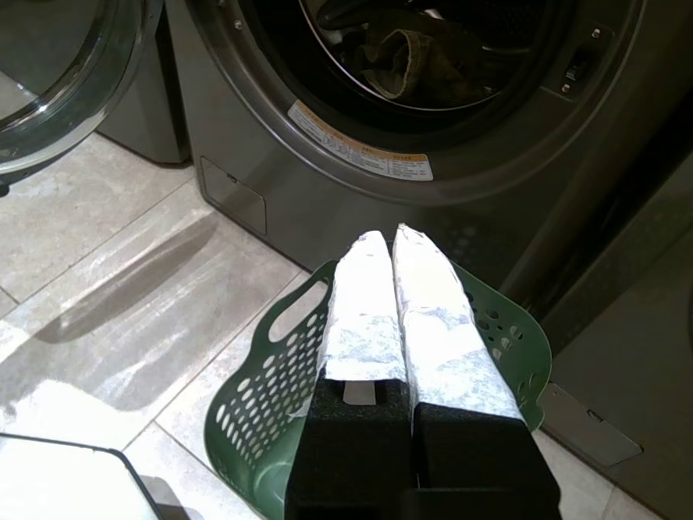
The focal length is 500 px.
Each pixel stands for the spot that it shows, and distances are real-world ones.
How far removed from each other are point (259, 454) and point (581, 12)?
68.5 centimetres

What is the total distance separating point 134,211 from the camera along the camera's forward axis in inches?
41.41

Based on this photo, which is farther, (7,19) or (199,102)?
(7,19)

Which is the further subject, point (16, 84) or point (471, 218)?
point (16, 84)

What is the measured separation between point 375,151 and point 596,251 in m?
0.310

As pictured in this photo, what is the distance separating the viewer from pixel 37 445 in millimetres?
543

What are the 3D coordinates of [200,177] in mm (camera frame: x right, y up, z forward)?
(-294, 166, 1018)

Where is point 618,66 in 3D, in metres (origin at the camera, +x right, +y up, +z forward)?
(0.253, 0.180, 0.467)

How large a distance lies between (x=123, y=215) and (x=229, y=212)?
21.9cm

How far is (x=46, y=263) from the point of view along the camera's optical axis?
0.957m

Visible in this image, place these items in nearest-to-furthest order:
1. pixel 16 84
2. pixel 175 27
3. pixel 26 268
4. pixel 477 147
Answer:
1. pixel 477 147
2. pixel 175 27
3. pixel 26 268
4. pixel 16 84

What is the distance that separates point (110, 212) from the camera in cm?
104.2

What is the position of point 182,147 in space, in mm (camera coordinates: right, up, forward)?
(-356, 242, 1091)

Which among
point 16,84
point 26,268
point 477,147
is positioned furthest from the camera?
point 16,84

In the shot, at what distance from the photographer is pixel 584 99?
0.515 meters

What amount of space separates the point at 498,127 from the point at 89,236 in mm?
811

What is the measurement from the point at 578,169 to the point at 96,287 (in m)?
0.836

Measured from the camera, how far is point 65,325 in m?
0.891

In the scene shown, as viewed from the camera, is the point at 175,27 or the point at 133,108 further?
the point at 133,108

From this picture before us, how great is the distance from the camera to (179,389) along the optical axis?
0.848 meters

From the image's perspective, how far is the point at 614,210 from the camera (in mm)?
583

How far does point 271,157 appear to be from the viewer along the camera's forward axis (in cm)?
82.2

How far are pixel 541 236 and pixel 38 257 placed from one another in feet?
2.959
